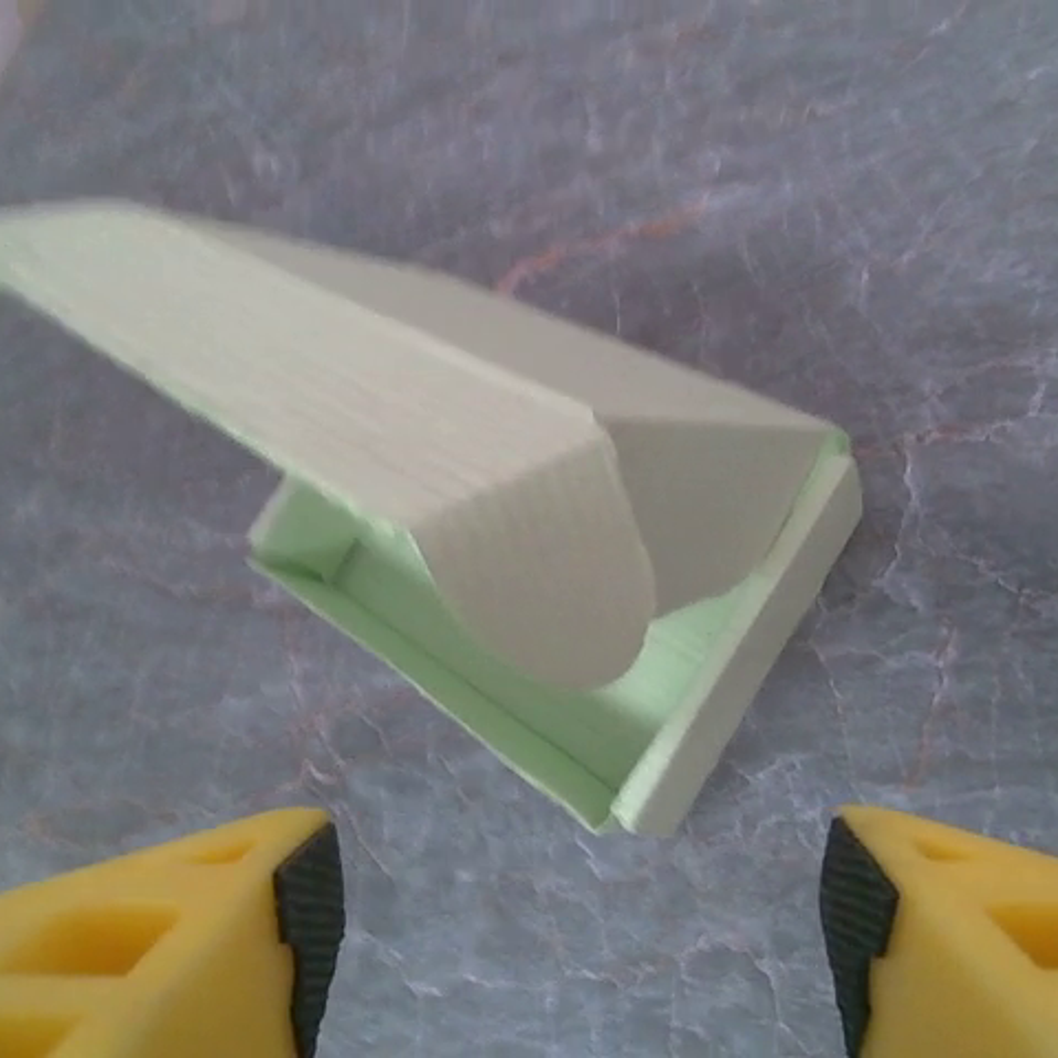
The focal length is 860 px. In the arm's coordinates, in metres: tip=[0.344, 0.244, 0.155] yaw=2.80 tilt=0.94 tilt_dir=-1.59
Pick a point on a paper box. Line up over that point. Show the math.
Paper box: pixel (565, 527)
Where the gripper would land: (807, 877)
Gap right in the image ≈ -0.003 m
Gap up in the image ≈ 0.038 m
Image right, in the arm's axes = (cos(yaw), sin(yaw)) = (cos(2.80), sin(2.80)) = (-0.942, 0.335)
Image up, in the arm's axes = (-sin(yaw), cos(yaw)) = (-0.335, -0.942)
Move = gap right * image right + gap up * image up = -0.003 * (-0.942, 0.335) + 0.038 * (-0.335, -0.942) = (-0.010, -0.037) m
Goal = tip + move = (0.344, 0.244) + (-0.010, -0.037) = (0.334, 0.207) m
Length of the move = sqrt((-0.010)^2 + (-0.037)^2) = 0.038 m
Already lined up (within 0.02 m)? 0.038 >= 0.02, so no
